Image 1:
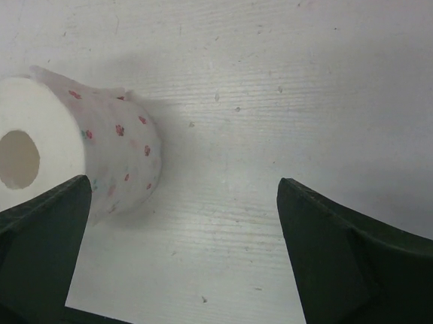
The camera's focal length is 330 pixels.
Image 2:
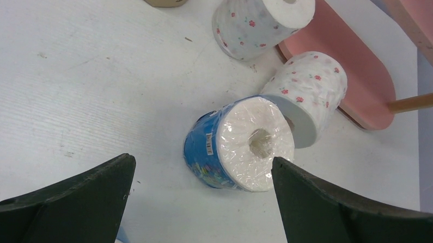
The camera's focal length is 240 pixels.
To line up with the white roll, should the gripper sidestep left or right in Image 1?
left

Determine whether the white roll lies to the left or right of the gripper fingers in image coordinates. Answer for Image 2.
right

